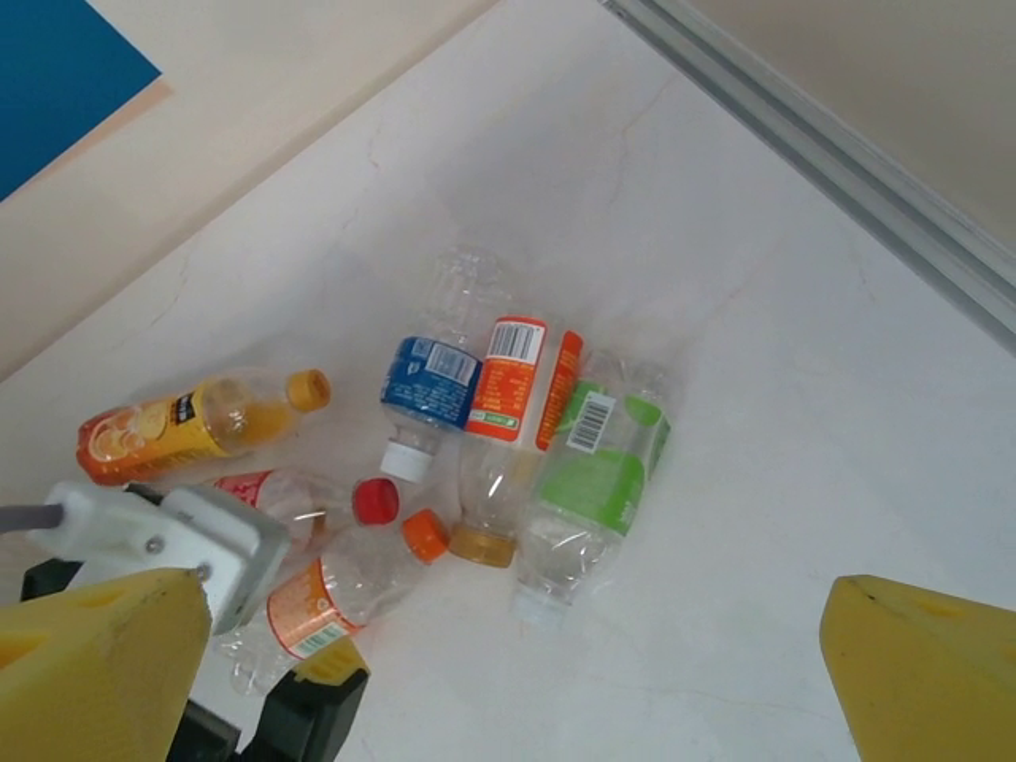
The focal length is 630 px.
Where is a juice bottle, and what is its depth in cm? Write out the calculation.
Location: (238, 411)
Edge pixels: (78, 461), (328, 384)
Apparent span = √((328 - 78)² + (461 - 384)²) = 262 px
Actual span ≈ 20.6 cm
Depth = focal length × actual span / apparent span = 630 × 20.6 / 262 = 49.5 cm
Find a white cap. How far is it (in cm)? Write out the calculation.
Location: (404, 461)
Edge pixels: (384, 455), (427, 471)
Apparent span = √((427 - 384)² + (471 - 455)²) = 46 px
Actual span ≈ 3.0 cm
Depth = focal length × actual span / apparent span = 630 × 3.0 / 46 = 41.1 cm
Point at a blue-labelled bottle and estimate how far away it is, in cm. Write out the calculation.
Location: (429, 389)
Edge pixels: (399, 349), (478, 377)
Apparent span = √((478 - 399)² + (377 - 349)²) = 84 px
Actual span ≈ 5.5 cm
Depth = focal length × actual span / apparent span = 630 × 5.5 / 84 = 41.2 cm
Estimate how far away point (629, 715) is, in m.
0.34
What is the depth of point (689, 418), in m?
0.39
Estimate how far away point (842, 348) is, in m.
0.37
